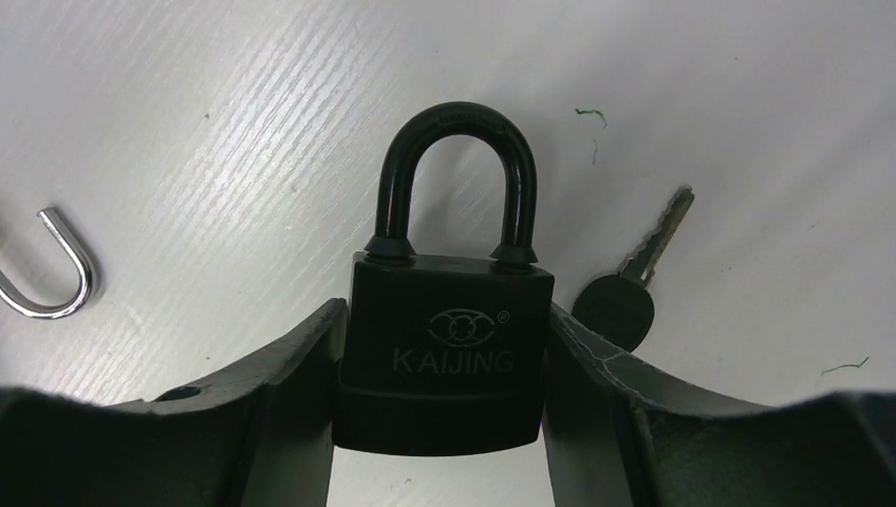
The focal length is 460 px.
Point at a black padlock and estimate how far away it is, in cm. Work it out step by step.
Pixel: (444, 354)
Opposite edges: (433, 455), (466, 103)
Span in pixels = √((466 - 433)² + (455 - 103)²) = 354 px
Physical span ≈ 8.9 cm
Distance from the camera = focal length × physical span / span in pixels = 460 × 8.9 / 354 = 11.6 cm
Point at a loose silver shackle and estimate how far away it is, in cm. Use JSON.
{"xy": [88, 277], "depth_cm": 15.4}
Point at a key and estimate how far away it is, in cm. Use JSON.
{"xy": [624, 301], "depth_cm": 15.9}
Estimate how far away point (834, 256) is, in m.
0.158
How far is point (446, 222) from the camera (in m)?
0.153
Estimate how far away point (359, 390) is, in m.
0.110
